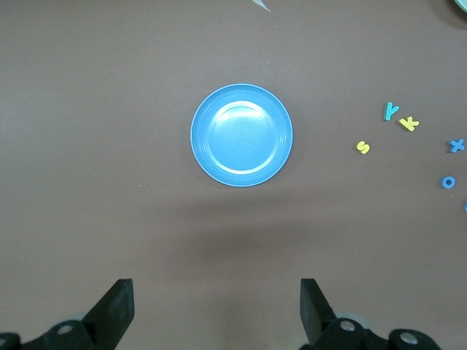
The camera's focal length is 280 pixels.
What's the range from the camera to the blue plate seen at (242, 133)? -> 56.2cm
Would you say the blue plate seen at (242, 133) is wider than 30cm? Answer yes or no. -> no
